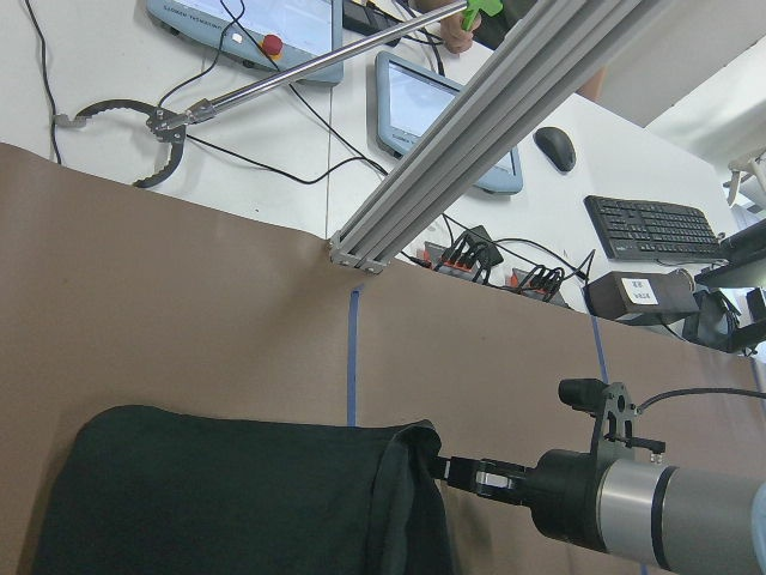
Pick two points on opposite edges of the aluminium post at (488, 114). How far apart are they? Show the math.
True size ≈ 6.7 cm
Edges: (463, 86), (516, 145)
Apparent size = √((516 - 463)² + (145 - 86)²) = 79 px
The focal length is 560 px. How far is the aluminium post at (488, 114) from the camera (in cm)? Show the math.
Depth = focal length · true size / apparent size = 560 · 6.7 / 79 = 47.5 cm
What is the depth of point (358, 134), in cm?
91.0
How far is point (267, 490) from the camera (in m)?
0.482
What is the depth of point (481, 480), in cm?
48.8
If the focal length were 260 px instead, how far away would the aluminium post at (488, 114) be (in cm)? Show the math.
Depth = focal length · true size / apparent size = 260 · 6.7 / 79 = 22.1 cm
